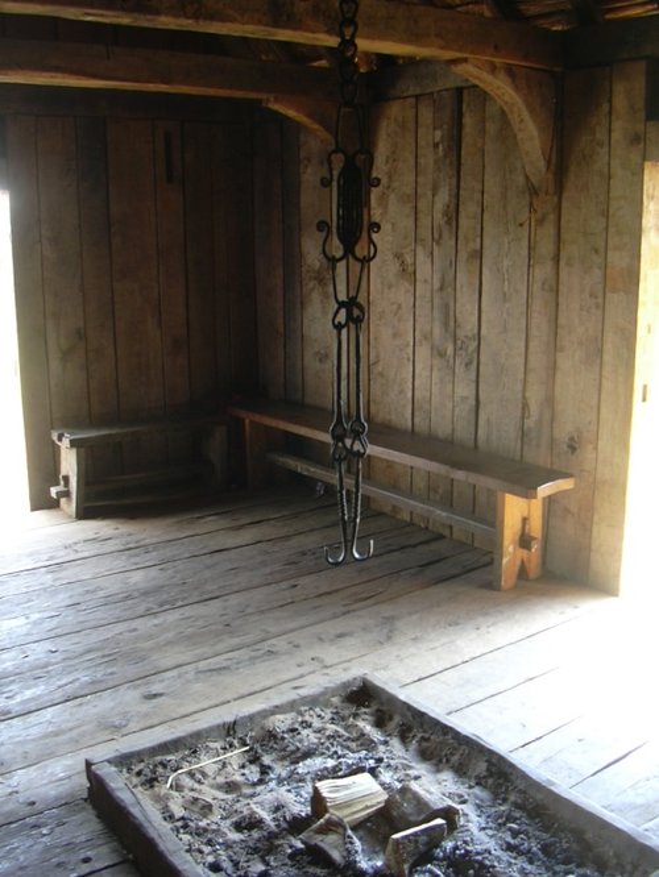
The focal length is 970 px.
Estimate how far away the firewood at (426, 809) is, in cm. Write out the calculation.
Opposite edges: (384, 808), (458, 808)
Real size ≈ 18.0 cm
Apparent size = 458 - 384 = 74 px
Distance = focal length × real size / apparent size = 970 × 18.0 / 74 = 235.9 cm
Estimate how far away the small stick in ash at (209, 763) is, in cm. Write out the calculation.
Opposite edges: (165, 785), (248, 745)
Real size ≈ 25.6 cm
Apparent size = √((248 - 165)² + (785 - 745)²) = 92 px
Distance = focal length × real size / apparent size = 970 × 25.6 / 92 = 269.9 cm
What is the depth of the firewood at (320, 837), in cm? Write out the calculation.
Opposite edges: (302, 832), (346, 861)
Real size ≈ 12.6 cm
Apparent size = √((346 - 302)² + (861 - 832)²) = 53 px
Distance = focal length × real size / apparent size = 970 × 12.6 / 53 = 230.6 cm
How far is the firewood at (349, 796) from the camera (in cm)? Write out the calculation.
Opposite edges: (311, 807), (387, 793)
Real size ≈ 19.5 cm
Apparent size = √((387 - 311)² + (807 - 793)²) = 77 px
Distance = focal length × real size / apparent size = 970 × 19.5 / 77 = 245.6 cm
